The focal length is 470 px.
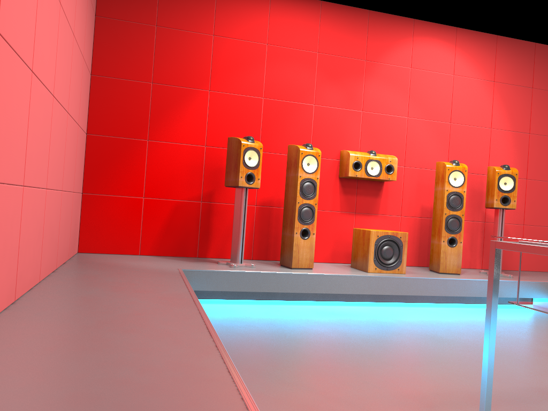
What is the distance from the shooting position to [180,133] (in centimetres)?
419

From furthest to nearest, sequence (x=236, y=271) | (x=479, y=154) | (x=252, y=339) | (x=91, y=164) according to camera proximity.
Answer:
(x=479, y=154), (x=91, y=164), (x=236, y=271), (x=252, y=339)

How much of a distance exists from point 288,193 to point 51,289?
2.13 meters

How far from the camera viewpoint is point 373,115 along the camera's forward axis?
4.68 m

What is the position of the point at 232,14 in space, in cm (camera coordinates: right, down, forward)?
(-38, -173, 430)

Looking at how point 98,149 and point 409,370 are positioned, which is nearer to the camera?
point 409,370

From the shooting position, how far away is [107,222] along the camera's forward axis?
4037mm

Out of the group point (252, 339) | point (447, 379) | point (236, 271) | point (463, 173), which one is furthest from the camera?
point (463, 173)

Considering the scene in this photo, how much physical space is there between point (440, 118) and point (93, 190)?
135 inches

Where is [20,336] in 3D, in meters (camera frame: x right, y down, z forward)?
(-0.84, 0.43, 1.56)

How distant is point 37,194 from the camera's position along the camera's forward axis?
2.32 metres

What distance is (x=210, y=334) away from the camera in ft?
5.72

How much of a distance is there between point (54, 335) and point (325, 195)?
3248 mm

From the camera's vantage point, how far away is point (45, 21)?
223 centimetres

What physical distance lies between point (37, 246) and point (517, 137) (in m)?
4.80

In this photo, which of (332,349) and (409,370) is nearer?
(409,370)

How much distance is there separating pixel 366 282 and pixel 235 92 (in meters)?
2.04

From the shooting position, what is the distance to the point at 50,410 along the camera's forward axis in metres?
1.04

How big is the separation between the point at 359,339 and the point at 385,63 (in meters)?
2.97

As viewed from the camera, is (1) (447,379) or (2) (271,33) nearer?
(1) (447,379)

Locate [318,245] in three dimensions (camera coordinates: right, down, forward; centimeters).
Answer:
(43, 39, 454)

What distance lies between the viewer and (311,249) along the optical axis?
395 centimetres

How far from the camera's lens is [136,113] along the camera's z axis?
4090mm
